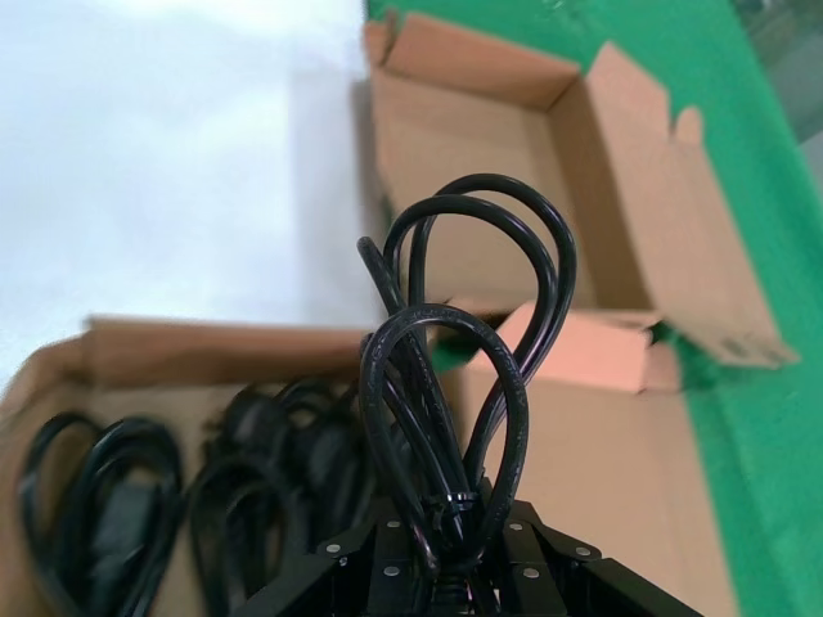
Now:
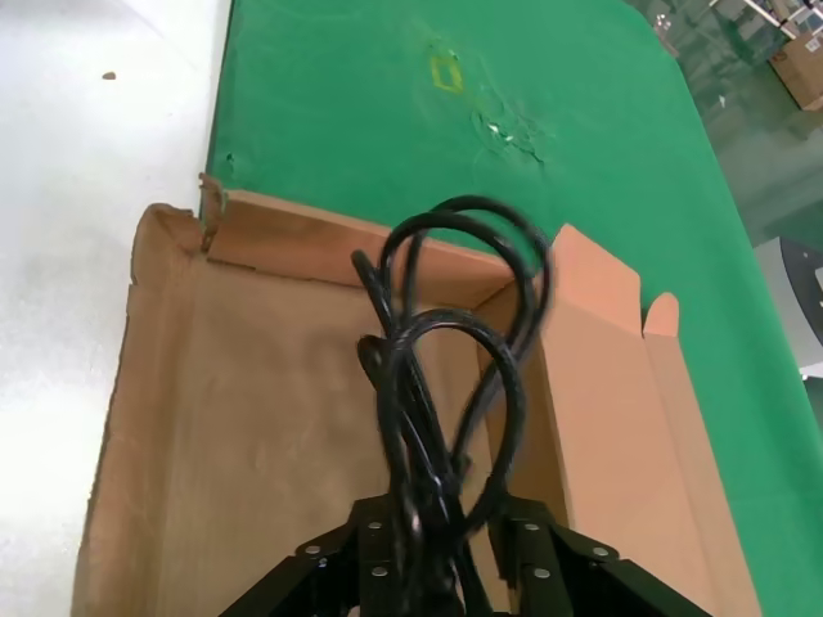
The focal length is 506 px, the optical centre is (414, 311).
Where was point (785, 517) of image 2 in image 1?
[793, 267]
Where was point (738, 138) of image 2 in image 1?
[788, 38]
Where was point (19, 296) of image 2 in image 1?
[293, 89]
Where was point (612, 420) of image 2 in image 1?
[650, 174]
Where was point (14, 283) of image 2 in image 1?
[289, 83]
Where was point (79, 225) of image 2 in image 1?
[310, 55]
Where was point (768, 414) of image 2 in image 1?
[781, 202]
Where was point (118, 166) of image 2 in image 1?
[321, 23]
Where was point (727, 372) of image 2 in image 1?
[745, 171]
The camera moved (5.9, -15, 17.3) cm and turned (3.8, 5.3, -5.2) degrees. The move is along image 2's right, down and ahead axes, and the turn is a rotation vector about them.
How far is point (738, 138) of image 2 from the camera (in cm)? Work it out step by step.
In image 1: (788, 38)
Lens distortion: small
Without the rotation = (788, 38) rotated by (-3.8, -5.3, 5.2) degrees = (730, 124)
Parallax in y = 124 − 138 = -14 px
Pixels from centre = 124 − 311 = -187 px
Depth = (focal length × move down − pixels from centre × move ahead) / parallax = (506 × (-15) − (-187) × 17.3) / (-14) = (-7590 − (-3235.1)) / (-14) = -4354.9 / (-14) = 311.1 cm
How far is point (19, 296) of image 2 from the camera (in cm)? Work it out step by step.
In image 1: (293, 89)
Lens distortion: small
Without the rotation = (293, 89) rotated by (-3.8, -5.3, 5.2) degrees = (266, 111)
Parallax in x = 266 − 19 = 247 px
Pixels from centre = 266 − 414 = -148 px
Depth = (focal length × move right − pixels from centre × move ahead) / parallax = (506 × 5.9 − (-148) × 17.3) / 247 = (2985.4 − (-2560.4)) / 247 = 5545.8 / 247 = 22.5 cm
